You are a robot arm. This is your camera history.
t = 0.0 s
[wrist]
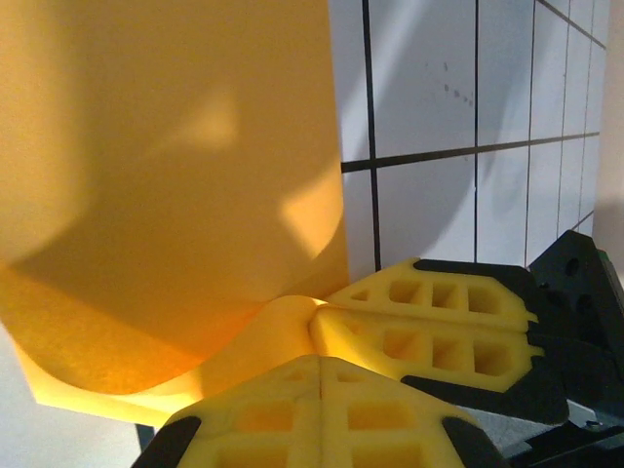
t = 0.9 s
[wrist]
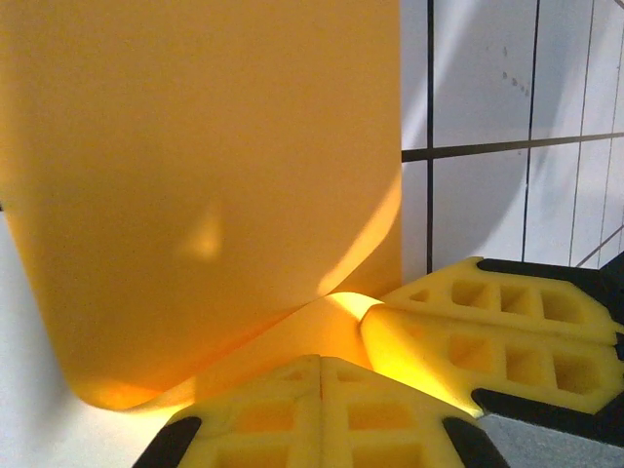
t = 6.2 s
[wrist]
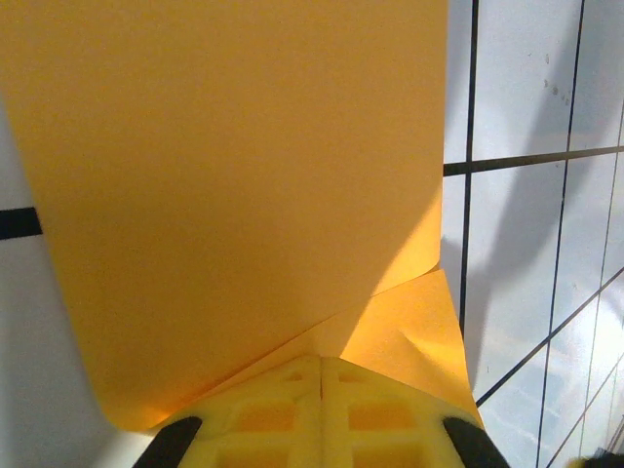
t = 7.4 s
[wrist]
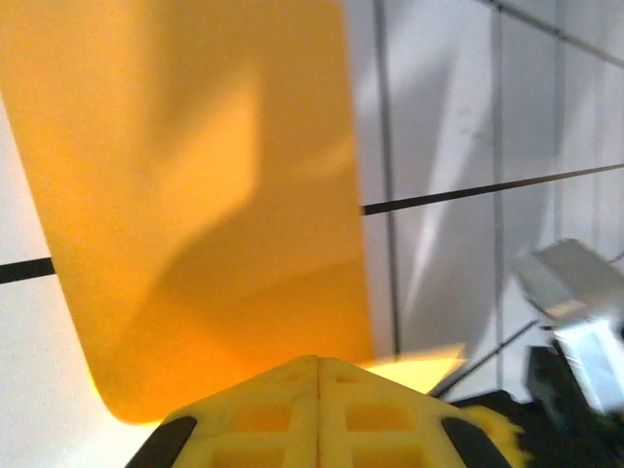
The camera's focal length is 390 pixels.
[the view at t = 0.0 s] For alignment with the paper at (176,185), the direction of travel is left.
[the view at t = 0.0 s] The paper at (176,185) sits 9.4 centimetres from the camera.
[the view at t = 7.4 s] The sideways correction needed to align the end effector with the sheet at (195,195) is 3.3 centimetres left.
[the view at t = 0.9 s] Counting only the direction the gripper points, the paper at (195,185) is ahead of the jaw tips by 0.7 centimetres.
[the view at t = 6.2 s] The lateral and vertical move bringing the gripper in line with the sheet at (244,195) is 1.4 centimetres left and 4.6 centimetres up.
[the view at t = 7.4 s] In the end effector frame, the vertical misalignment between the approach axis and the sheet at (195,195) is 3.5 centimetres up.
